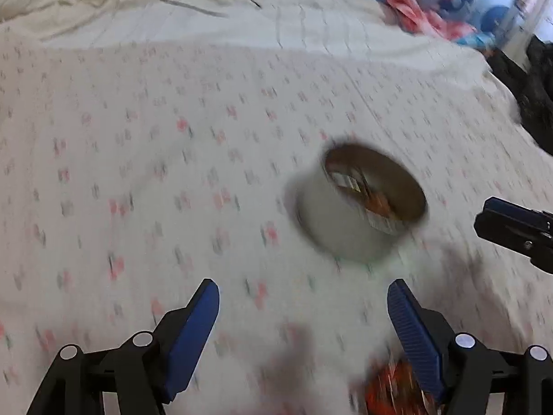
> How wide must the gripper open to fit around the metal tin near 334,219 (cm)? Format: JSON
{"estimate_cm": 7.6}
> Along the viewing direction, how far away is the cherry-print cloth near 104,180 (cm)? Format: JSON
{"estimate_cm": 17.1}
